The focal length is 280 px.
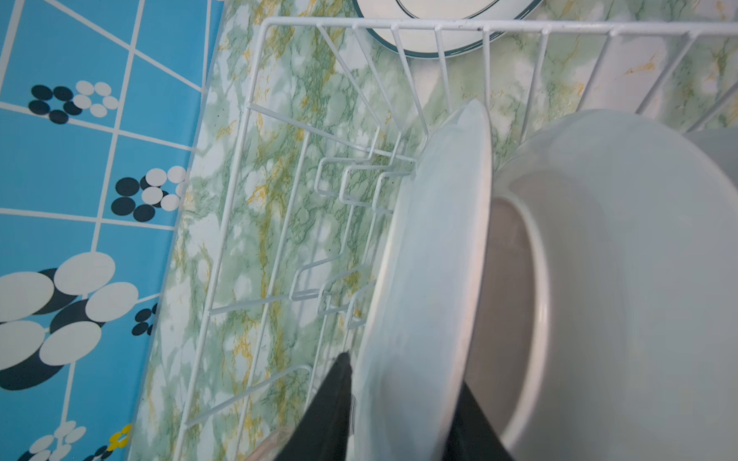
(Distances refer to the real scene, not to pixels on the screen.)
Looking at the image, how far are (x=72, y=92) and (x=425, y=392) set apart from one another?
467 millimetres

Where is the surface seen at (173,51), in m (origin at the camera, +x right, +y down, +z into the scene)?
(-0.264, -0.228, 0.384)

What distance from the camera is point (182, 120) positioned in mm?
421

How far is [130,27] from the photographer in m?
0.344

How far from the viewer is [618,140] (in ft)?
0.288

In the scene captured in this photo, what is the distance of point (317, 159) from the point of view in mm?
312

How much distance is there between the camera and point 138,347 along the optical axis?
1.618 ft

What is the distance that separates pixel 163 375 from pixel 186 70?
412 mm

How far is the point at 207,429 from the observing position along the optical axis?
404 mm

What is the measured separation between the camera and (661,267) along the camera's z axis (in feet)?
0.219

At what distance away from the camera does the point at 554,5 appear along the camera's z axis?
0.198m

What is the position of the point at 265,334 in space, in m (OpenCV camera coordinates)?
(-0.121, 0.114, 0.354)

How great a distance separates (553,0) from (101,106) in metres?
0.492

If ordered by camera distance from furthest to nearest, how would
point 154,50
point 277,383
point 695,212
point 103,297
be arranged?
point 103,297 → point 154,50 → point 277,383 → point 695,212

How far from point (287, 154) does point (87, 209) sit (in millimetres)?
267

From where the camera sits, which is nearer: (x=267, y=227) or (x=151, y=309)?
(x=267, y=227)

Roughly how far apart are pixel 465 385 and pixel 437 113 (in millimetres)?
221

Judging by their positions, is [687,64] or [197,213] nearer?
[687,64]

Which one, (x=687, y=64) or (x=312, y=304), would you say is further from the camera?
(x=312, y=304)

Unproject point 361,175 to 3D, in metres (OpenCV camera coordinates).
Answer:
(-0.006, -0.055, 0.287)

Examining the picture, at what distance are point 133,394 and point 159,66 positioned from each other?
48.4 centimetres

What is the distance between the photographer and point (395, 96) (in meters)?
0.264

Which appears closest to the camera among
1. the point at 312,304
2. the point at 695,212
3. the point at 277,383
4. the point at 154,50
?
the point at 695,212
